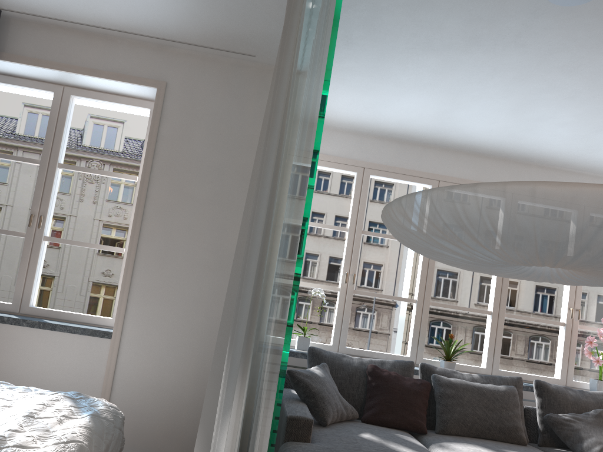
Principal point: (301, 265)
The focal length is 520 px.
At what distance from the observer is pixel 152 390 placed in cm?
341

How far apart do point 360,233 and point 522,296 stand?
50.3m

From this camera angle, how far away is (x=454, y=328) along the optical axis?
52357 millimetres

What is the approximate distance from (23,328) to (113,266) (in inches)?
2398

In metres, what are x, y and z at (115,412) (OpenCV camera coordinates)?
(-0.94, 0.75, 2.65)

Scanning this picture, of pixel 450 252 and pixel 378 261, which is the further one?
pixel 378 261

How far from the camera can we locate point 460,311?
52.4 metres

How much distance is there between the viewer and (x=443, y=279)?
176 feet

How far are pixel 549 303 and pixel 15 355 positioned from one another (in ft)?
172

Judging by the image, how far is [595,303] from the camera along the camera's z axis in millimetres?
47515

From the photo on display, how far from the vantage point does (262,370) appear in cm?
138

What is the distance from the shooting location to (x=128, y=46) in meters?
3.57

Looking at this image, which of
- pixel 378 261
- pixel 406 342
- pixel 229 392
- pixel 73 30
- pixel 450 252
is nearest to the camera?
pixel 229 392

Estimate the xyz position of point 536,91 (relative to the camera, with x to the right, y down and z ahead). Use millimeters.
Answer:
(1545, -1144, 3428)

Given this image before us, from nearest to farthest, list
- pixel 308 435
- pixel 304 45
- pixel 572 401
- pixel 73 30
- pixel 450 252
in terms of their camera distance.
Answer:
1. pixel 450 252
2. pixel 308 435
3. pixel 304 45
4. pixel 73 30
5. pixel 572 401

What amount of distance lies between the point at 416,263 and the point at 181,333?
53.2m

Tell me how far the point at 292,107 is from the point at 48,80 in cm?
176

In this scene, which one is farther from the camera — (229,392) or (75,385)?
(75,385)

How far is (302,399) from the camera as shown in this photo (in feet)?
11.1

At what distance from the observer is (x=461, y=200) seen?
1.79m

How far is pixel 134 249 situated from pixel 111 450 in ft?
4.58

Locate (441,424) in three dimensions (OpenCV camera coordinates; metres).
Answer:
(0.97, 1.11, 3.61)
